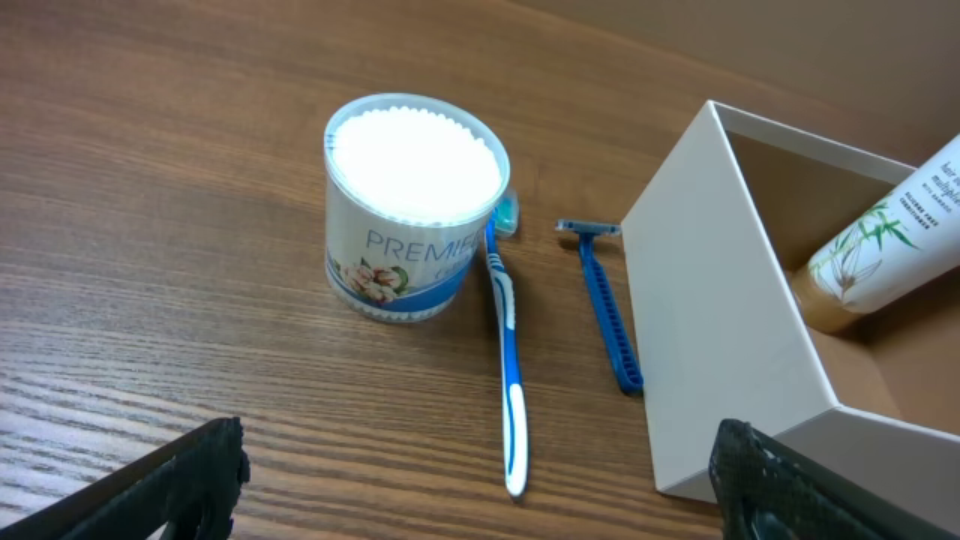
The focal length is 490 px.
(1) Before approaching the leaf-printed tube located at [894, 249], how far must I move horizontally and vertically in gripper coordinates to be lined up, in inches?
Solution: Move the gripper 9.3 inches to the right and 1.5 inches down.
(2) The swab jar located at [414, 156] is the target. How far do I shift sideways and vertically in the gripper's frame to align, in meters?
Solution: The sideways and vertical offset from the gripper's axis to the swab jar located at [414, 156] is 0.028 meters to the left and 0.024 meters up.
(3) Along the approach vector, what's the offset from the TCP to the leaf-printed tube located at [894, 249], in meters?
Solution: I'd say 0.184 meters.
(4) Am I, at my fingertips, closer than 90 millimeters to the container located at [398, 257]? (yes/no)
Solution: No.
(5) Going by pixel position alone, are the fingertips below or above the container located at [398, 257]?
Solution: The fingertips appear below the container located at [398, 257] in the shot.
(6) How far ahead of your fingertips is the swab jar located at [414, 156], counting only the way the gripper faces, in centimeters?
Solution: Around 13.9 centimeters forward.
